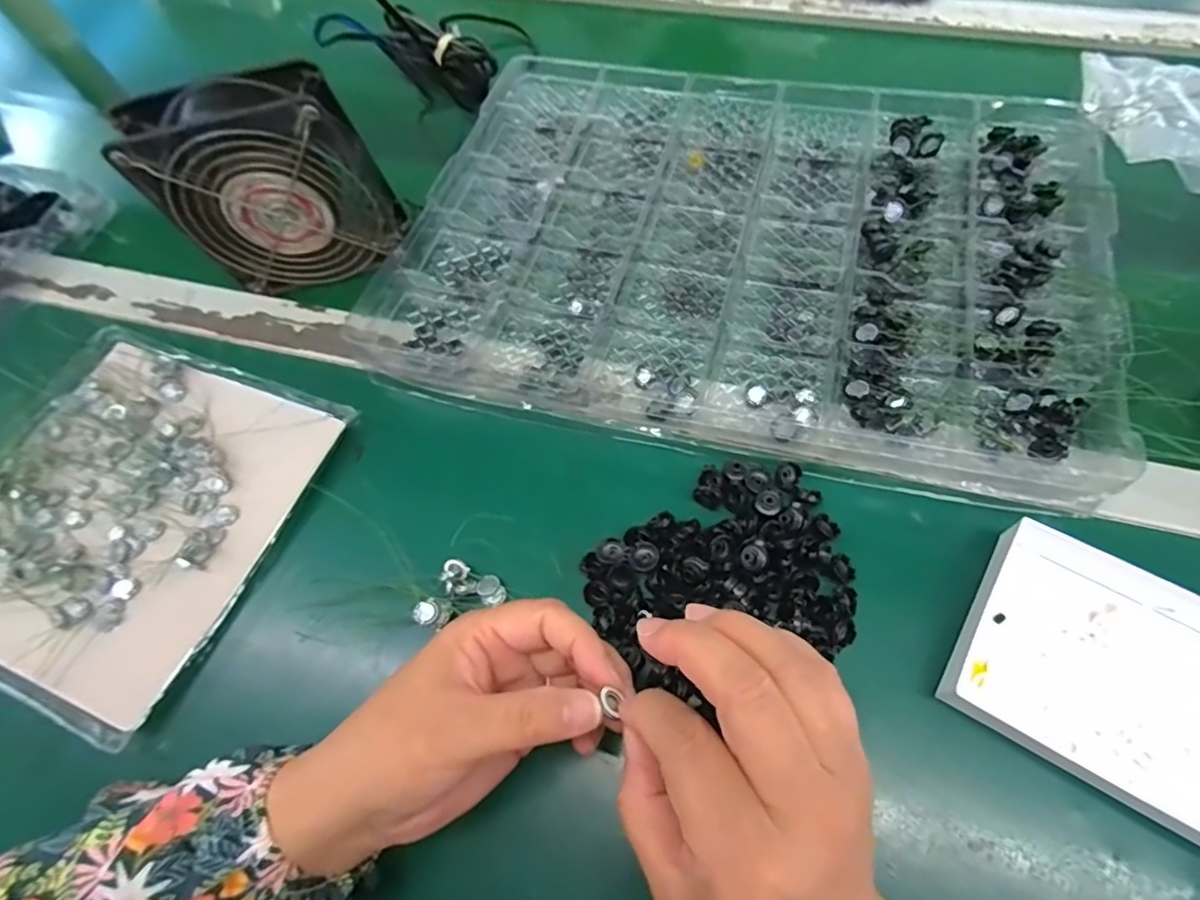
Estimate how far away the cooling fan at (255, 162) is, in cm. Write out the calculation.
Opposite edges: (194, 84), (318, 286)
Actual size ≈ 15.1 cm
Apparent size = √((318 − 194)² + (286 − 84)²) = 237 px
Focal length ≈ 570 px
Depth = focal length × actual size / apparent size = 570 × 15.1 / 237 = 36.3 cm
